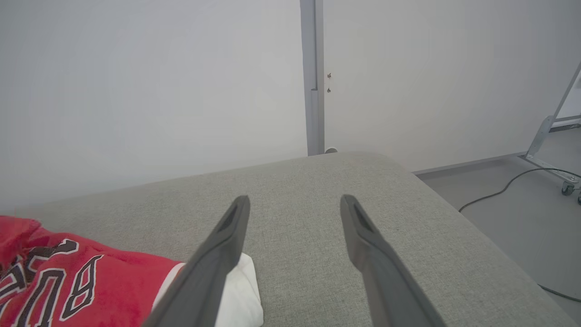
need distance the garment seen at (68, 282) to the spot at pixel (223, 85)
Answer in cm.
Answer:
My estimate is 44.5 centimeters.
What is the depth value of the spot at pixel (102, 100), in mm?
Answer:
About 478 millimeters.
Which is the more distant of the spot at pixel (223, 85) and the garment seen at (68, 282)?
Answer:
The spot at pixel (223, 85).
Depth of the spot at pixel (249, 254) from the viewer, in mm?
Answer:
I'd say 259 millimeters.
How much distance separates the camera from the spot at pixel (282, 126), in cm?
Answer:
62.3 centimeters from the camera.
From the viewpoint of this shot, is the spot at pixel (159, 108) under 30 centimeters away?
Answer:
No
